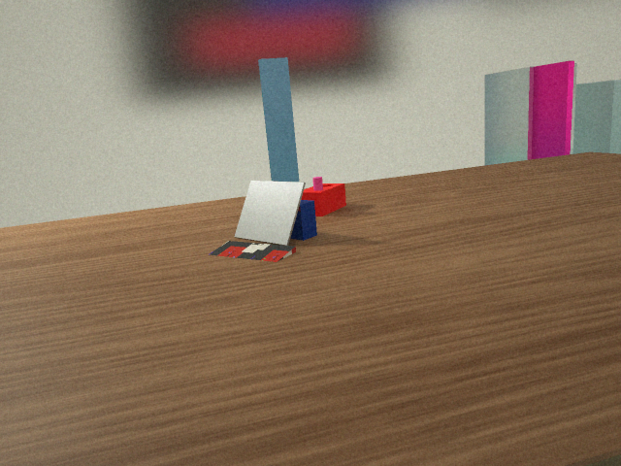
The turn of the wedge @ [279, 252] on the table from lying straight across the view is 32 deg.
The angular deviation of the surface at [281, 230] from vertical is 31 deg.
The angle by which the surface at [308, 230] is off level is 90 deg.
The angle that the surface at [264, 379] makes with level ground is 0 deg.
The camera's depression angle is 14 deg.
